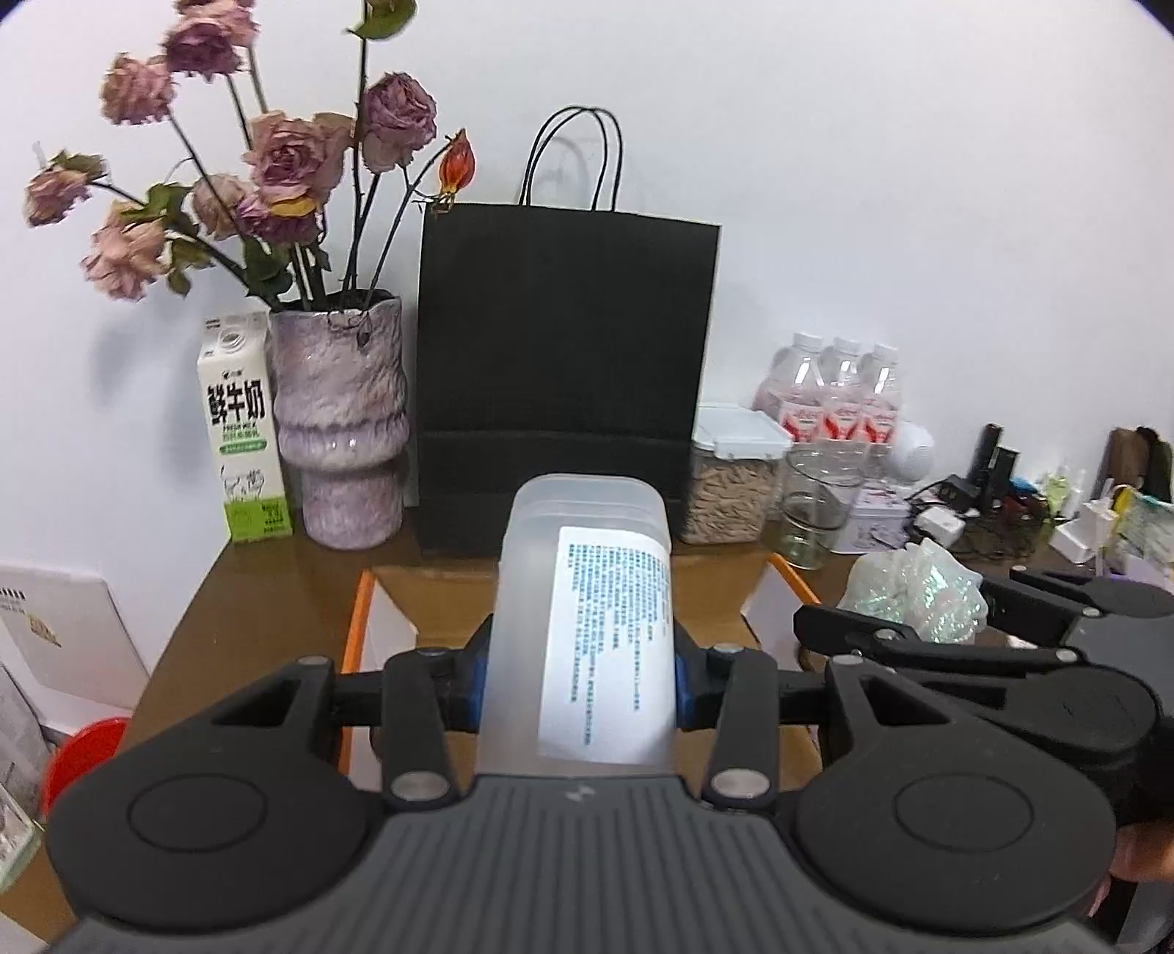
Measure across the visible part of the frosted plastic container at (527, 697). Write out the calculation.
True span ≈ 3.8 cm
Edges: (492, 623), (671, 629)
Span in the image = √((671 - 492)² + (629 - 623)²) = 179 px
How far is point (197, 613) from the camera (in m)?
0.40
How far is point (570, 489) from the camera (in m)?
0.14
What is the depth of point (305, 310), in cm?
39.7
